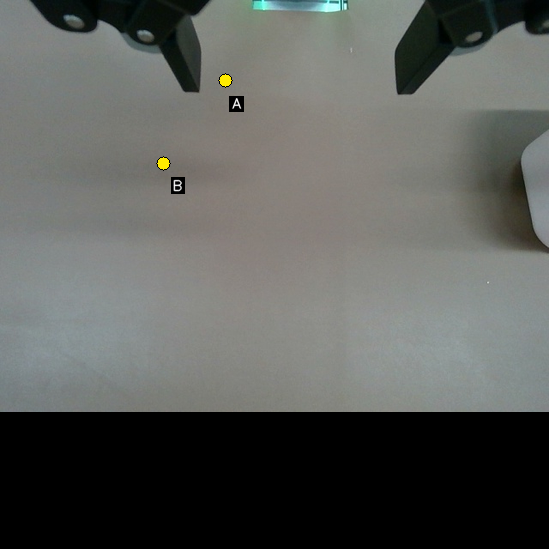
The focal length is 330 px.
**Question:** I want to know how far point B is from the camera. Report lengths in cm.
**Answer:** Maybe 57.1 cm.

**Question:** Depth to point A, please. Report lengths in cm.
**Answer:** About 62.0 cm from the camera.

